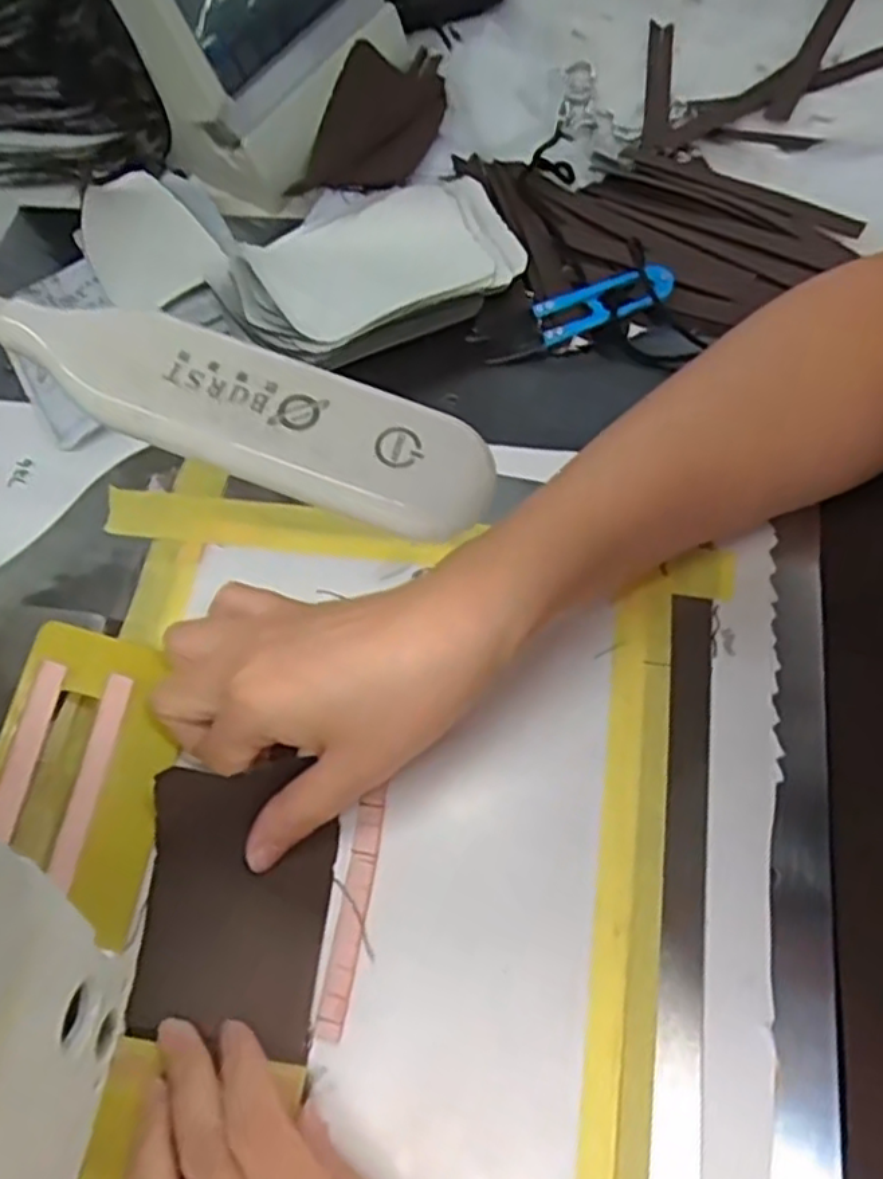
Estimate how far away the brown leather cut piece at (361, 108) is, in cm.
52.2
